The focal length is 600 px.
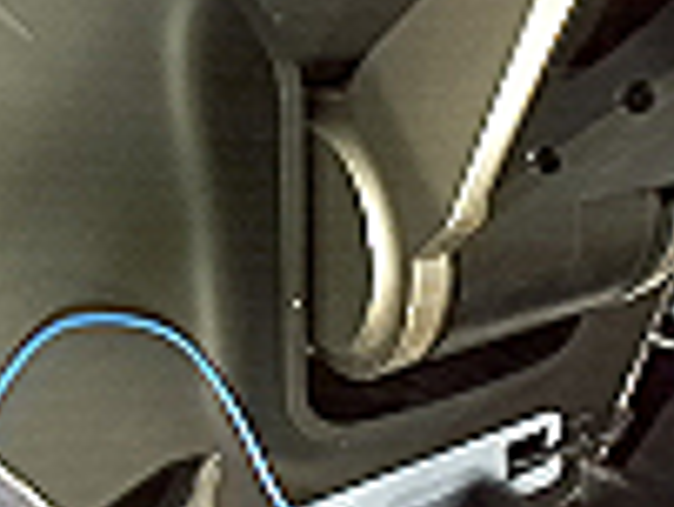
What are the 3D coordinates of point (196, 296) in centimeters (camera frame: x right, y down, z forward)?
(-6.5, 2.0, 27.4)

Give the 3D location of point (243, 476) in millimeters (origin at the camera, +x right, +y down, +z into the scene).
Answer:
(-49, 116, 307)

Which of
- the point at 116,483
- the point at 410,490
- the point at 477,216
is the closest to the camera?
the point at 477,216

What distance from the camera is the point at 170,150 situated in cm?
25.6

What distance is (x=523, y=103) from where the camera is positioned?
215 mm

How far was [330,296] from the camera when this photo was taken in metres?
0.26

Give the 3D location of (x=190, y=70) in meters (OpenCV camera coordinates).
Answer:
(-0.063, -0.079, 0.252)

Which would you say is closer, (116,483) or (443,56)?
(443,56)

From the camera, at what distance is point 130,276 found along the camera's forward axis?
0.26m

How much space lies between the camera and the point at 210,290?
0.27 m

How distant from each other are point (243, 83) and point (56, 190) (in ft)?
0.29

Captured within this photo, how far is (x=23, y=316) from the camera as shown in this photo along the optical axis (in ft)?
0.79

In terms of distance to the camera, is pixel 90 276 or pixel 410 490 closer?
pixel 90 276

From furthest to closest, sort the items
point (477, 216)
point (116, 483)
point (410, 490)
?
point (410, 490) > point (116, 483) > point (477, 216)

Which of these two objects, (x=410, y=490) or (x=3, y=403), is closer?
(x=3, y=403)

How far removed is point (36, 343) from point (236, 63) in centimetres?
14.4

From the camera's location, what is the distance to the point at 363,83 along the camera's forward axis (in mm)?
239

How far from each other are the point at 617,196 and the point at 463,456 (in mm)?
201

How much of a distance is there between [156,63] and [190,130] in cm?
3.1

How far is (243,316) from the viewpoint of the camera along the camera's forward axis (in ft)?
0.90

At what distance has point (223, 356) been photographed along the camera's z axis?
28.3 centimetres

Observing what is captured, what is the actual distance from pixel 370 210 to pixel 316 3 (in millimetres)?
154

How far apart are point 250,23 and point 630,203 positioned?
7.07 inches
